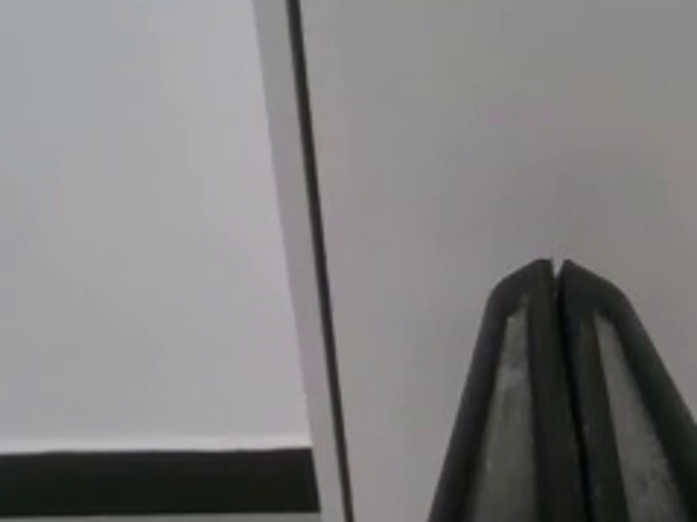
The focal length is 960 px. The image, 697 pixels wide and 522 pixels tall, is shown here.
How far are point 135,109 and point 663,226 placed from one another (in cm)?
33.7

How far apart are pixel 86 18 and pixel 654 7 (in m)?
0.34

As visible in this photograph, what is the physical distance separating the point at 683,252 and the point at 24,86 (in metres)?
0.38

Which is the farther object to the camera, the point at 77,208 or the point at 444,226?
the point at 77,208

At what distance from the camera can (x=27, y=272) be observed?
0.59 meters

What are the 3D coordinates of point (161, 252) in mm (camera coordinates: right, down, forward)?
(-105, -4, 574)

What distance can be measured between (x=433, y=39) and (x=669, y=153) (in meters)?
0.07

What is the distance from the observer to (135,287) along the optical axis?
59.2 centimetres

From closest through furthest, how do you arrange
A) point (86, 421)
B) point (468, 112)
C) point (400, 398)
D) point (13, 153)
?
point (468, 112) → point (400, 398) → point (13, 153) → point (86, 421)

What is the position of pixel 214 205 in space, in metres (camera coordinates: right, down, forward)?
(-0.073, -0.030, 0.553)

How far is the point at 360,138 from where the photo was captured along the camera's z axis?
9.57 inches

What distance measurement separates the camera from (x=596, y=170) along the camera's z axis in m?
0.25

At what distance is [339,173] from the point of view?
24.9 cm

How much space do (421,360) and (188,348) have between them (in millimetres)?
354

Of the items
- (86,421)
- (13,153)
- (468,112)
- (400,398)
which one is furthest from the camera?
(86,421)

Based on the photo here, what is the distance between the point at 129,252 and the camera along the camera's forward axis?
22.68 inches

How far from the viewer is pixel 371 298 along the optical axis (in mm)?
272

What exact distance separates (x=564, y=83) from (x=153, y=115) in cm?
33.0

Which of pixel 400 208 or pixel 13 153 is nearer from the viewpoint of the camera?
pixel 400 208

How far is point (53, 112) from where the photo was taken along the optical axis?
529 mm

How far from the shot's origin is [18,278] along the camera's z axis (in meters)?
0.59

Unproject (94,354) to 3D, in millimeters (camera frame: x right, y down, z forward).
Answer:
(-156, 60, 623)
